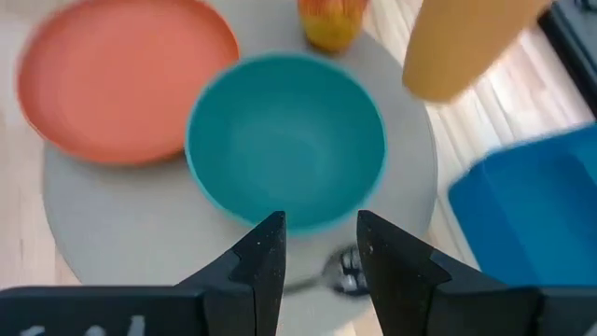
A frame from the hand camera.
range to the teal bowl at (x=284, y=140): 28.1 cm.
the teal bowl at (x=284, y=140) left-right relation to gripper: Left.
